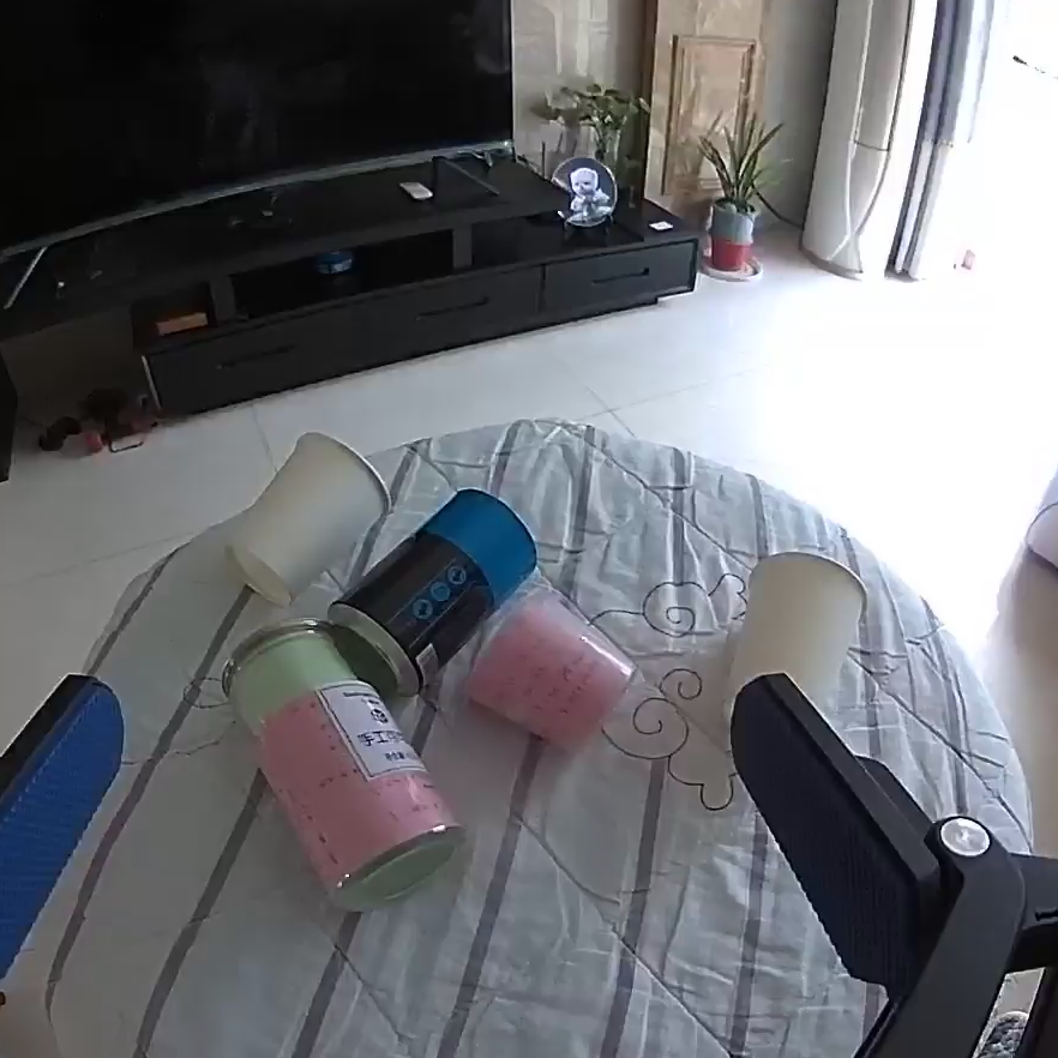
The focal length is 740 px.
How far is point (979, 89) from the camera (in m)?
1.828
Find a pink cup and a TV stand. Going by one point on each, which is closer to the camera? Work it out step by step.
Pink cup: pixel (547, 672), depth ≈ 34.3 cm
TV stand: pixel (288, 287), depth ≈ 173.9 cm
Compare the depths: 34.3 < 173.9
Closer to the camera: pink cup
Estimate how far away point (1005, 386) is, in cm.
180.5
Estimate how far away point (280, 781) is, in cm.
30.7
